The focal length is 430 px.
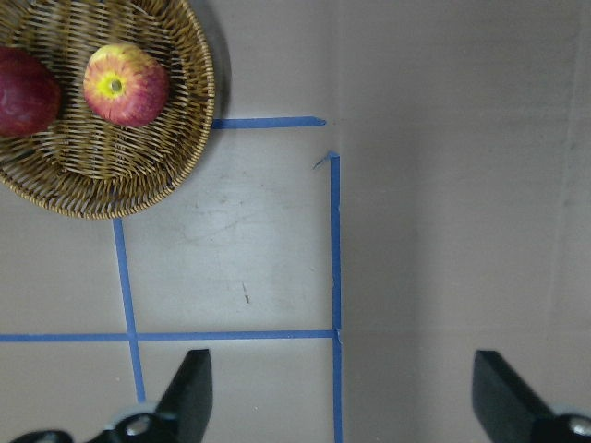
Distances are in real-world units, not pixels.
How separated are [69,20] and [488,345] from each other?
1.829 ft

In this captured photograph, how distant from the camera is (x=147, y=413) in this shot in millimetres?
109

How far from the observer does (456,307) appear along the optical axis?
1.570ft

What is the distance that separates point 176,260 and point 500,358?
1.283 ft

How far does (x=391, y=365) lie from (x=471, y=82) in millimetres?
320

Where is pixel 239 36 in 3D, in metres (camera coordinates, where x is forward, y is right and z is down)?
(0.419, -0.057, -0.183)

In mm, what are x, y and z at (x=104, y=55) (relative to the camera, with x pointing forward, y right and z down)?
(358, -162, -140)

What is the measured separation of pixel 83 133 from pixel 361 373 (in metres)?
0.402

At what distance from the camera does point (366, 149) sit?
0.441 m

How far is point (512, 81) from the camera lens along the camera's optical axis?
0.423 metres

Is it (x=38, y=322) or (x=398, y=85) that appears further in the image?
(x=38, y=322)

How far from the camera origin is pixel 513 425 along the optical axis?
0.379ft

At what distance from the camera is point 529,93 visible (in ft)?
1.399

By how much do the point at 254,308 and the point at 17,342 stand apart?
0.928ft

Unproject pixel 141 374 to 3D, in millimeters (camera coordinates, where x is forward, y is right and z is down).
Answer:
(506, -185, 179)

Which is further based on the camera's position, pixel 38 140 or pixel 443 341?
pixel 443 341

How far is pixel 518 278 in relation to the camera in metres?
0.470

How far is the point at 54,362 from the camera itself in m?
0.504

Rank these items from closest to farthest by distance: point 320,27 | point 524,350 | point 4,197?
point 320,27 < point 4,197 < point 524,350

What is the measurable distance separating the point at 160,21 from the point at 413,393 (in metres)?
0.486

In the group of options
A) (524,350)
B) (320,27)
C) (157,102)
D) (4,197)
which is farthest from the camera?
(524,350)

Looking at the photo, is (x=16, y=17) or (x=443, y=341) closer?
(x=16, y=17)

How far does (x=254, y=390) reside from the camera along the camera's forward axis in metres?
0.509
